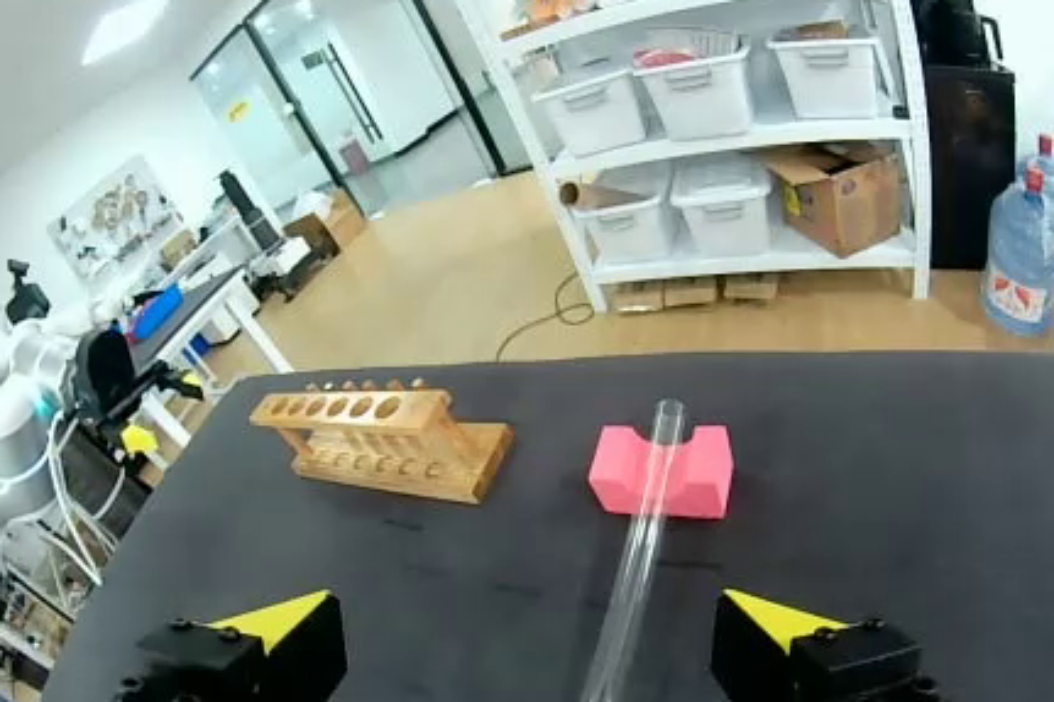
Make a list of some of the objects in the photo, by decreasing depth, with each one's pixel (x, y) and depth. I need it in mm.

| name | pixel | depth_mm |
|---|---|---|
| cardboard box | [634, 297] | 1783 |
| cardboard box | [683, 292] | 1683 |
| white plastic bin | [641, 231] | 1563 |
| cardboard box | [759, 284] | 1534 |
| white metal shelf | [791, 250] | 1398 |
| white plastic bin | [722, 201] | 1348 |
| white plastic bin | [590, 108] | 1255 |
| cardboard box | [844, 199] | 1164 |
| white metal shelf | [776, 125] | 1111 |
| white plastic bin | [710, 96] | 1080 |
| white plastic bin | [837, 77] | 935 |
| wooden test tube rack | [343, 441] | 474 |
| pink block | [703, 470] | 279 |

